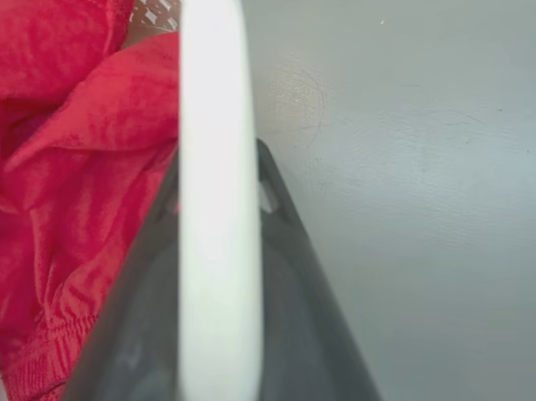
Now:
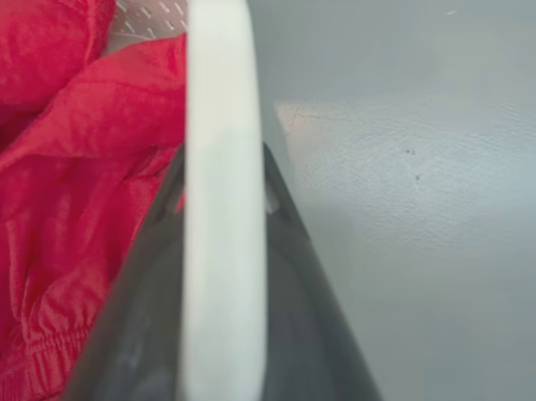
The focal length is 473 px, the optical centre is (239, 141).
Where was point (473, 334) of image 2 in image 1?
[472, 96]
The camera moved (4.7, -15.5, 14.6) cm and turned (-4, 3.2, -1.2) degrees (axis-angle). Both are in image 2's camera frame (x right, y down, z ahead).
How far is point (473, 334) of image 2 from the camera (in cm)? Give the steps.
Match in image 1: (472, 96)
Lens distortion: small
With the camera's turn undone = (472, 96) rotated by (4, -3.2, 1.2) degrees = (443, 69)
Shift in y = 69 − 334 = -265 px
Pixels from centre = 69 − 141 = -72 px
Depth = (focal length × move down − pixels from centre × move ahead) / shift = (473 × (-15.5) − (-72) × 14.6) / (-265) = (-7331.5 − (-1051.2)) / (-265) = -6280.3 / (-265) = 23.7 cm
